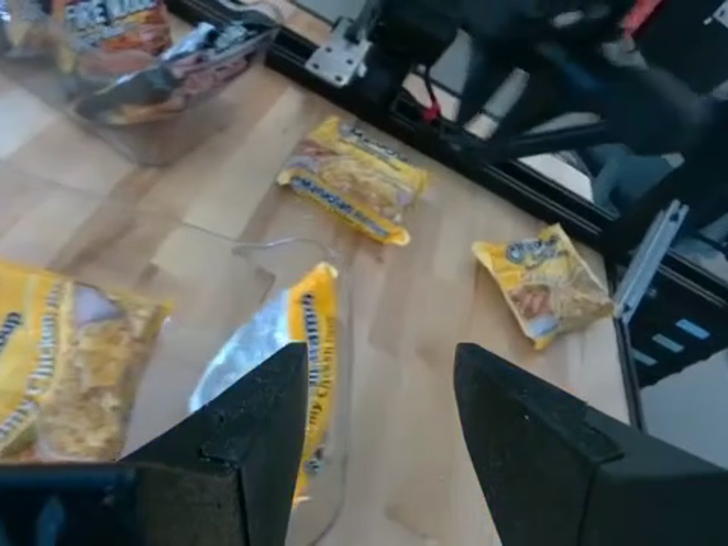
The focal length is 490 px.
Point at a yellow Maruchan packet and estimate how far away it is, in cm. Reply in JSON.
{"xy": [345, 172], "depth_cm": 45.6}
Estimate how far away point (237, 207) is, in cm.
42.7
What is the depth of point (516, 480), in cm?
7.7
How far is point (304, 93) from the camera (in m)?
0.570
